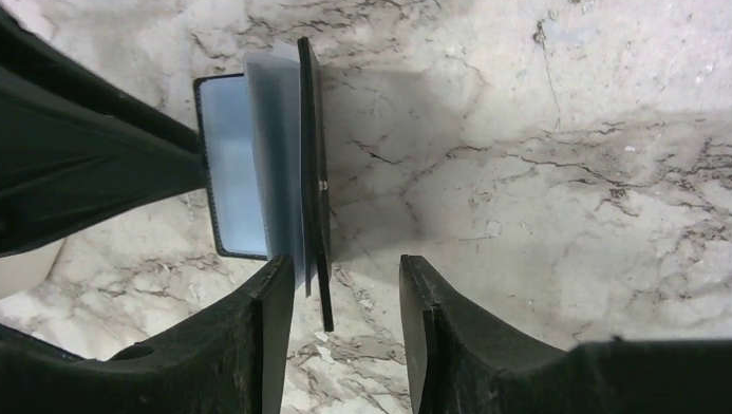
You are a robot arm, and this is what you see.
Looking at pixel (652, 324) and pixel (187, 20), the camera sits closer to pixel (652, 324).
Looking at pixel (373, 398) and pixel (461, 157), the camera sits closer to pixel (461, 157).
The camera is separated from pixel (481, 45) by 19.4 centimetres.
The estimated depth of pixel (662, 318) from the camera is 18.6 centimetres.
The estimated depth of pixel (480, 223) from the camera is 21.0 centimetres.
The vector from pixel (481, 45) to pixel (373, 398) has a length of 19.1 centimetres.
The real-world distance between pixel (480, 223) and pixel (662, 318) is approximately 8.3 centimetres.
